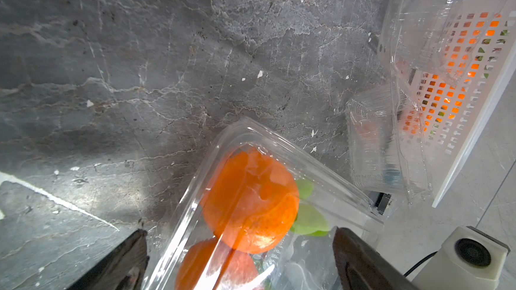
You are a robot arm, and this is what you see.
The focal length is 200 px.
| gripper advance to level with the container seen at (222, 238) | 0.024 m |
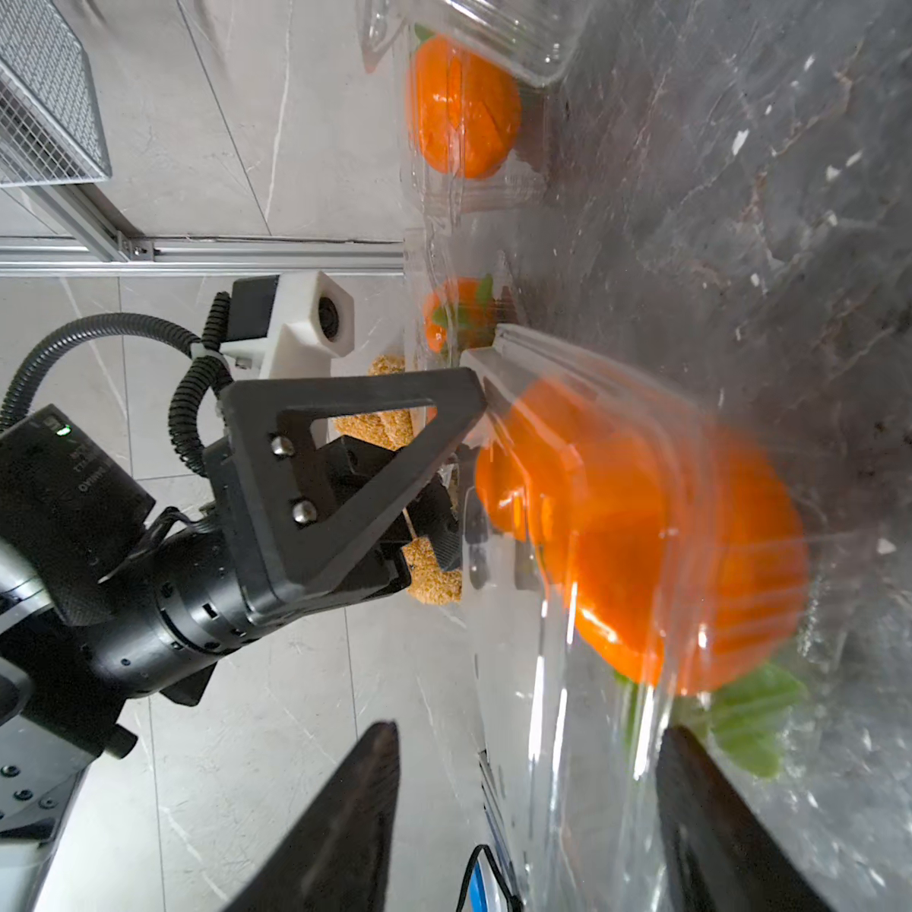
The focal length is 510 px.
| gripper advance to level with the orange seen at (465, 118) | 0.235 m |
